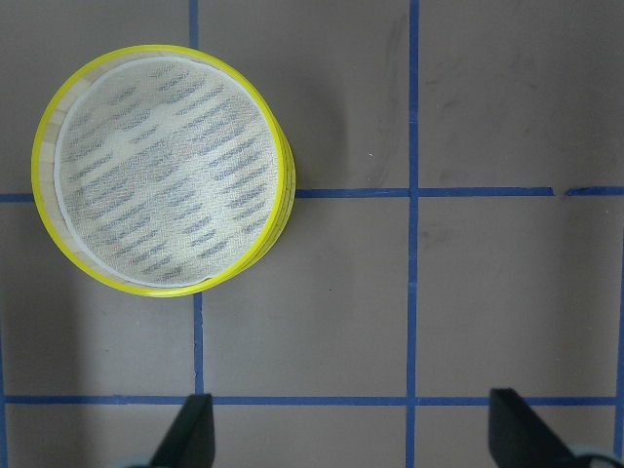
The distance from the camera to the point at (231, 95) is 404 millimeters.
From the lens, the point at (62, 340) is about 522 millimeters away.
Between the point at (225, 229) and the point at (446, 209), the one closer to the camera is the point at (225, 229).
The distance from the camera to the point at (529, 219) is 497 millimeters.
